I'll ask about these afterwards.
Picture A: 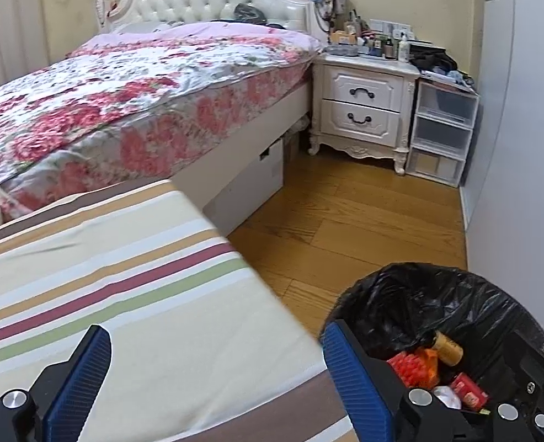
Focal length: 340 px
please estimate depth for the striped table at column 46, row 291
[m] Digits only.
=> 0.215
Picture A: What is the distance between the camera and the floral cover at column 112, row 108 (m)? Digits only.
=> 0.645
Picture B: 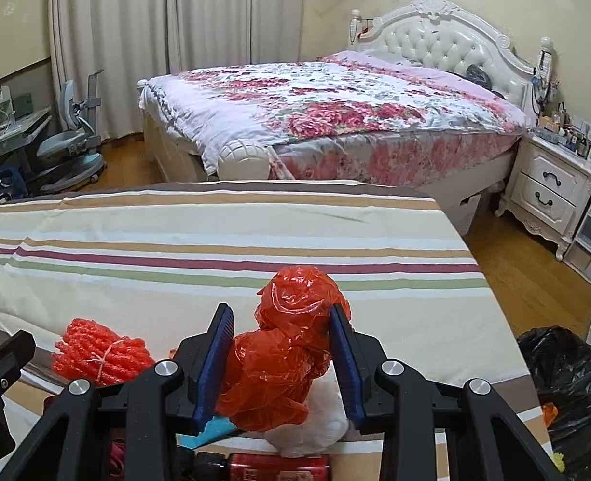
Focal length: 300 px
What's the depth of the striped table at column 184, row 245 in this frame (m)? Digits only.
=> 0.285
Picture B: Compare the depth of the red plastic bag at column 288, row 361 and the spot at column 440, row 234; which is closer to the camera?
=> red plastic bag at column 288, row 361
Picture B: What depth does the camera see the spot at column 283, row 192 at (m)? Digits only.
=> 0.367
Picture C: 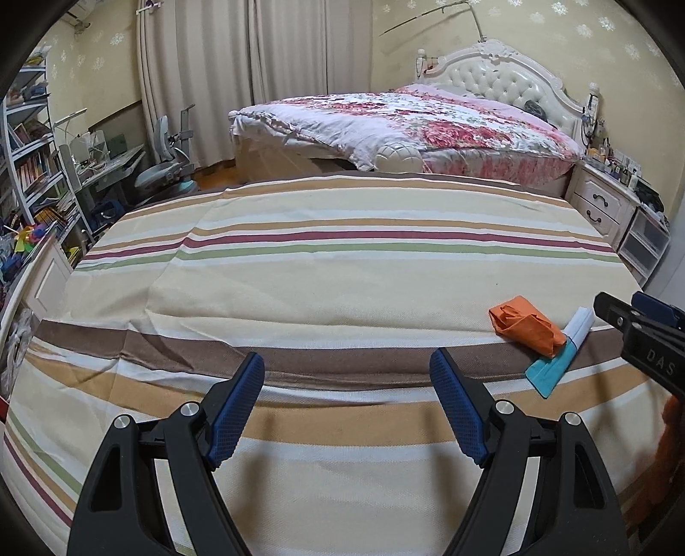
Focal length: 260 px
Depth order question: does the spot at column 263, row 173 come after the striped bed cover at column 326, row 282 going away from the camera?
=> Yes
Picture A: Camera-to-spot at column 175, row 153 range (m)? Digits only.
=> 0.815
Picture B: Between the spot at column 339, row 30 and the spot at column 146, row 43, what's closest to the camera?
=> spot at column 146, row 43
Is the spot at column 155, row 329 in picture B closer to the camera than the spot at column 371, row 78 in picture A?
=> Yes
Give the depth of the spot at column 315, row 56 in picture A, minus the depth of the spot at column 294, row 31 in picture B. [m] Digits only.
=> -1.114
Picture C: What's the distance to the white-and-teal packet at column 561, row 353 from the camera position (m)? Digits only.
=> 0.130
